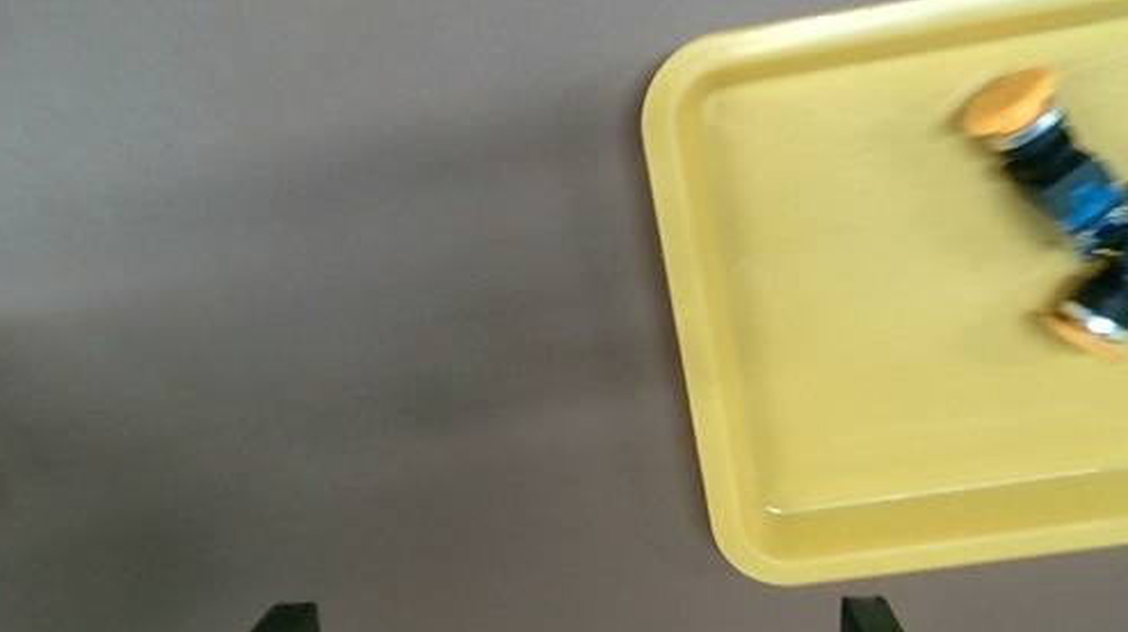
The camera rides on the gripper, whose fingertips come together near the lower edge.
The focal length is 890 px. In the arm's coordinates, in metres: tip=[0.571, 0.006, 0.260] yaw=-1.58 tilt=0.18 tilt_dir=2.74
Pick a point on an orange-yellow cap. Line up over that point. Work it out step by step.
Orange-yellow cap: pixel (1012, 101)
Spot straight below the gripper: (650, 265)
Error right in the picture ≈ 0.146 m
Error up in the picture ≈ 0.077 m
Picture right, in the arm's axes = (cos(yaw), sin(yaw)) = (cos(-1.58), sin(-1.58)) = (-0.009, -1.000)
Picture up, in the arm's axes = (-sin(yaw), cos(yaw)) = (1.000, -0.009)
Move = error right * picture right + error up * picture up = 0.146 * (-0.009, -1.000) + 0.077 * (1.000, -0.009) = (0.076, -0.147) m
Target = tip + move = (0.571, 0.006) + (0.076, -0.147) = (0.647, -0.141) m
Length of the move = sqrt(0.076^2 + (-0.147)^2) = 0.165 m
Lined up before the move (within 0.02 m)? 0.165 >= 0.02, so no
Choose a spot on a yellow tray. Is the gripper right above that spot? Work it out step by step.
Yellow tray: pixel (891, 416)
Spot straight below the gripper: (650, 265)
Error right in the picture ≈ 0.118 m
Error up in the picture ≈ -0.076 m
Picture right, in the arm's axes = (cos(yaw), sin(yaw)) = (cos(-1.58), sin(-1.58)) = (-0.009, -1.000)
Picture up, in the arm's axes = (-sin(yaw), cos(yaw)) = (1.000, -0.009)
Move = error right * picture right + error up * picture up = 0.118 * (-0.009, -1.000) + (-0.076) * (1.000, -0.009) = (-0.077, -0.117) m
Target = tip + move = (0.571, 0.006) + (-0.077, -0.117) = (0.494, -0.111) m
Length of the move = sqrt((-0.077)^2 + (-0.117)^2) = 0.140 m
Lined up (within 0.02 m)? 0.140 >= 0.02, so no
